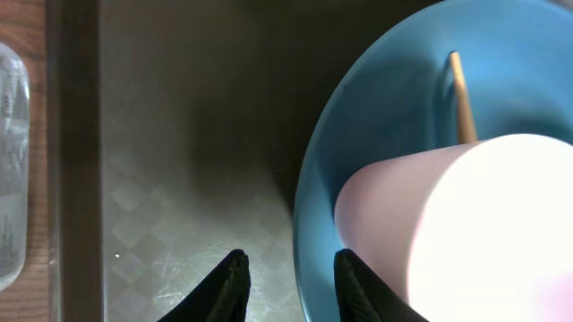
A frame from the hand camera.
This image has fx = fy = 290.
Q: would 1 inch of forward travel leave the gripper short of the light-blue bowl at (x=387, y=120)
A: Yes
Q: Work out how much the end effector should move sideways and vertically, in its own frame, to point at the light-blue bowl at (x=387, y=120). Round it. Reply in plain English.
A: It's 2 inches right and 1 inch up.
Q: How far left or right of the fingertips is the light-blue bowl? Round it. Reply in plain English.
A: My estimate is 2 inches right.
